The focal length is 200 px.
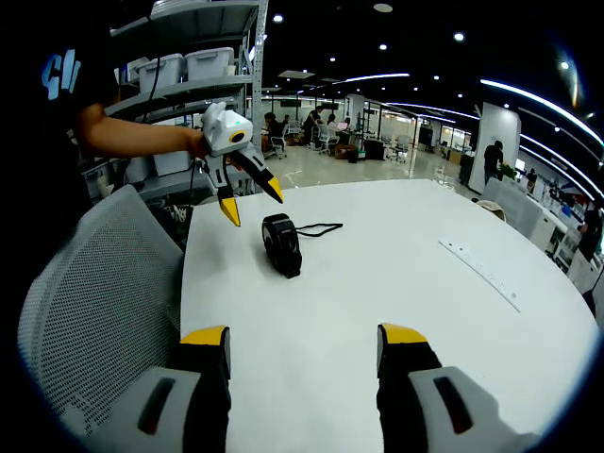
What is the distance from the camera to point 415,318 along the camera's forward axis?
9.91 inches

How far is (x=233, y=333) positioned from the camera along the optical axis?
231 millimetres

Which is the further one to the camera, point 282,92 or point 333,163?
point 282,92

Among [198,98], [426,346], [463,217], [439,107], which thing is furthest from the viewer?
[439,107]

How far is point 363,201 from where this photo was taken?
61.2 cm

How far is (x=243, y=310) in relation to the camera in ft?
0.87

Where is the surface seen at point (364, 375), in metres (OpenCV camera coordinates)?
(0.070, 0.168, 0.186)

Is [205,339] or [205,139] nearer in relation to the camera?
[205,339]

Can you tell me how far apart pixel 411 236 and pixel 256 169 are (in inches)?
15.27

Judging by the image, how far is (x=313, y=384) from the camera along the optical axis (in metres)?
0.18

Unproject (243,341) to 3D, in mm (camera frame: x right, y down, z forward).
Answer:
(-80, 140, 223)

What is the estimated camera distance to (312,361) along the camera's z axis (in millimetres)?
205

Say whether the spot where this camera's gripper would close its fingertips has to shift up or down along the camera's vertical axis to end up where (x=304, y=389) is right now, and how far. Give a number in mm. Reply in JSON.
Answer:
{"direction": "down", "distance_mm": 112}

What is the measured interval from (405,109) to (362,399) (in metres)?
7.24

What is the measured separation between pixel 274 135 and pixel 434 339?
4750mm

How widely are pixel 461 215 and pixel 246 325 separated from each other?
77.2 cm

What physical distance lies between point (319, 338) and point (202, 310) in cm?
17.6

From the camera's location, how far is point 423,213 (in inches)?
22.30

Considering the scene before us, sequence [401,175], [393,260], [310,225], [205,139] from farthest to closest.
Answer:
[401,175]
[310,225]
[393,260]
[205,139]

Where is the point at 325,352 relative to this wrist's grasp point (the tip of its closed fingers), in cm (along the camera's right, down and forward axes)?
(2.0, 8.6, 9.1)

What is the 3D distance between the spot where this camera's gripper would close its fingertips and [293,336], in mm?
133

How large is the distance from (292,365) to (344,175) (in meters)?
3.59

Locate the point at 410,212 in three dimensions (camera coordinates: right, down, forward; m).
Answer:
(0.327, -0.064, 0.563)

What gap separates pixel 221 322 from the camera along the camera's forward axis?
0.800 ft

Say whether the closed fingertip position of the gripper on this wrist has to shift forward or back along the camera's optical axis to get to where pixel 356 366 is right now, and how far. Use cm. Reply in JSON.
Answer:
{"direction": "forward", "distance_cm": 7.1}

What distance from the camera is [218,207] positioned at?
555 mm

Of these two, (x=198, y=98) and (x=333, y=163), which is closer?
(x=198, y=98)
